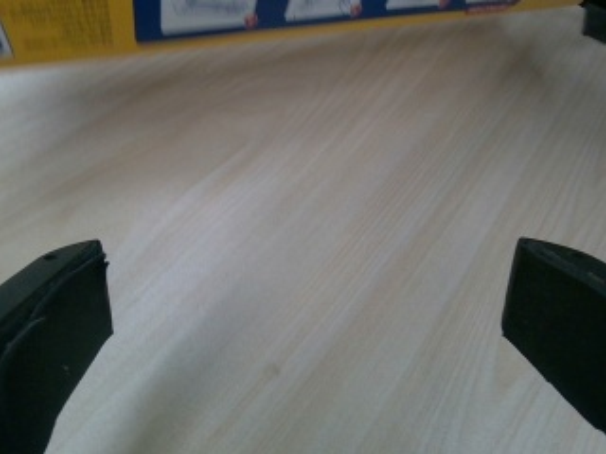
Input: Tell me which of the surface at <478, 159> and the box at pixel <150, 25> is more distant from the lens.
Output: the surface at <478, 159>
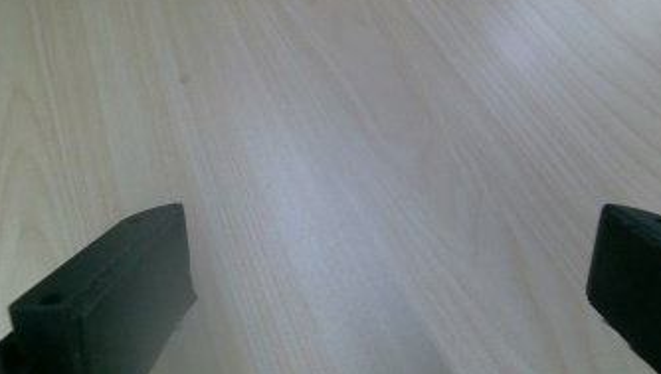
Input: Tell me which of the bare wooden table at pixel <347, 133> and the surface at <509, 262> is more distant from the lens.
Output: the bare wooden table at pixel <347, 133>
